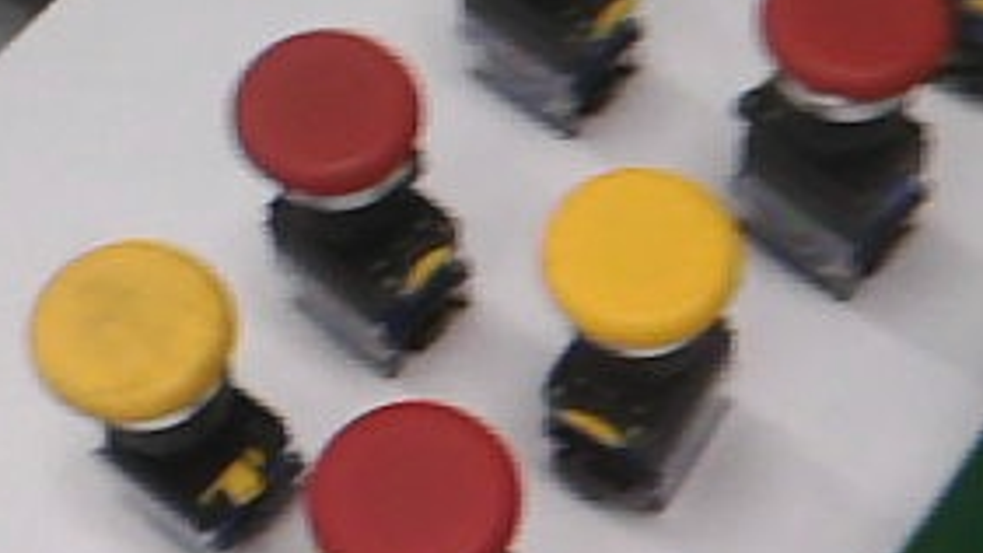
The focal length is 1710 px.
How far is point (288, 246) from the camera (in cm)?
37.6
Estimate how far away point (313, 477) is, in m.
0.302
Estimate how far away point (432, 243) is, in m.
0.366
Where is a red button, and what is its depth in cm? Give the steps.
Pixel: (411, 495)
Edge pixels: (306, 504), (519, 504)
Apparent size = 519 − 306 = 213 px
True size ≈ 3.7 cm
Distance from the camera = focal length × true size ÷ apparent size = 1710 × 3.7 ÷ 213 = 29.7 cm
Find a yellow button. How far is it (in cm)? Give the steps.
Pixel: (645, 250)
Edge pixels: (567, 313), (718, 200)
Apparent size = √((718 − 567)² + (313 − 200)²) = 189 px
True size ≈ 3.7 cm
Distance from the camera = focal length × true size ÷ apparent size = 1710 × 3.7 ÷ 189 = 33.5 cm
